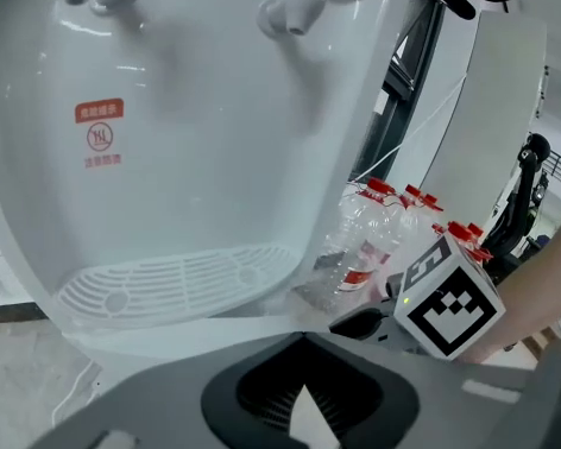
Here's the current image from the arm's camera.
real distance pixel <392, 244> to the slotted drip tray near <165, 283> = 627 mm.
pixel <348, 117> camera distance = 134 mm.
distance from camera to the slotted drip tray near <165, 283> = 133 mm.
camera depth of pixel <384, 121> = 1052 mm.
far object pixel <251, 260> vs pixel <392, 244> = Pixel <392, 244>.
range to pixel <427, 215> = 609 mm.
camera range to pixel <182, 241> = 154 mm.
